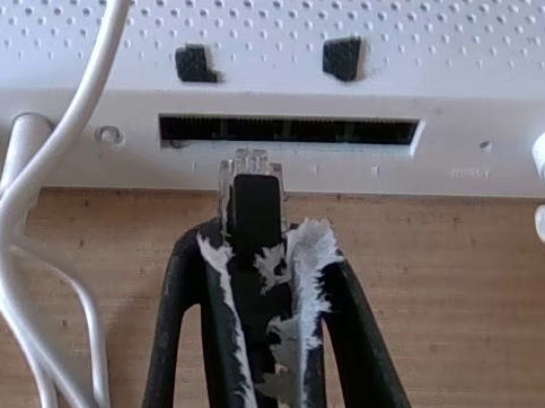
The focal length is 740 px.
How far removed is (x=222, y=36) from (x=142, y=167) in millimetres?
35

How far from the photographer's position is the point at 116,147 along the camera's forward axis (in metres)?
0.165

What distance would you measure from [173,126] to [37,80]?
0.100ft

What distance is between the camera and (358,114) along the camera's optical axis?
0.521ft

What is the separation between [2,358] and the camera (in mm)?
143

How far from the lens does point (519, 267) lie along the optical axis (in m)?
0.168

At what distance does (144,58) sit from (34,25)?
0.026 m

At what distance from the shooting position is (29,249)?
5.92 inches

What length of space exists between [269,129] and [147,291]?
4.5 centimetres

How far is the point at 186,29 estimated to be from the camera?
0.523ft

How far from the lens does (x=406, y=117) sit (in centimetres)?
15.9

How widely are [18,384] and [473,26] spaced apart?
0.120 metres

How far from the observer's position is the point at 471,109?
0.519 ft

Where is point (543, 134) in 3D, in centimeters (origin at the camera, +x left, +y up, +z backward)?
(-5.7, 1.4, -16.5)

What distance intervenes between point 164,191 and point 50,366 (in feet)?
0.185

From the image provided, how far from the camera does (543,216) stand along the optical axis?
0.163 m

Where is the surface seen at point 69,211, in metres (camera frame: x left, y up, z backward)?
(0.048, -0.002, -0.170)

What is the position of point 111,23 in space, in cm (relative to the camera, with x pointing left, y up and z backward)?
(3.4, 3.8, -15.4)
